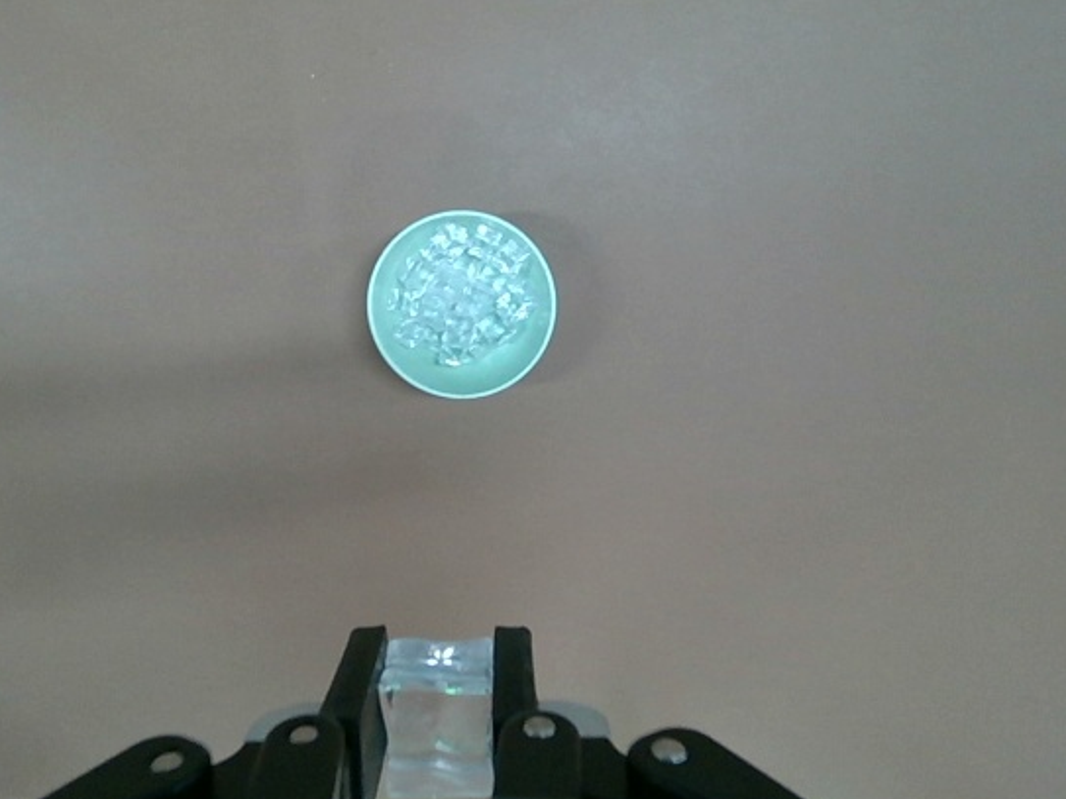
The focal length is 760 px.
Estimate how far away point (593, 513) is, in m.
0.631
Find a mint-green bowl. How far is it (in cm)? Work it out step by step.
Pixel: (481, 377)
Endpoints: (368, 304), (556, 304)
Apparent size = 556 - 368 = 188 px
True size ≈ 13.7 cm
Distance = focal length · true size / apparent size = 760 · 13.7 / 188 = 55.4 cm
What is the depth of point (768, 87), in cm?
55.6
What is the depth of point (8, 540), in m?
0.636
